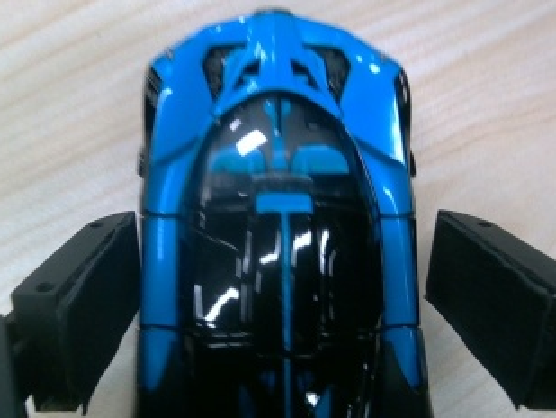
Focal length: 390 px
[request] Give me the range from the camera to the toy car @ (x=279, y=217).
[reply] about 7.3 centimetres
[request] does the camera sit more than 5 centimetres from the point at (x=234, y=393)
True or false?
[reply] true
[request] quick check: the point at (x=164, y=69) or the point at (x=421, y=15) closer to cam?
[reply] the point at (x=164, y=69)
[request] What is the range offset of the point at (x=20, y=195) behind the point at (x=101, y=330)?
[reply] about 3.9 centimetres
[request] distance from camera to the point at (x=26, y=332)?
[reply] about 5.8 centimetres
[request] What is the distance between the camera and the point at (x=519, y=337)?
[reply] about 6.9 centimetres
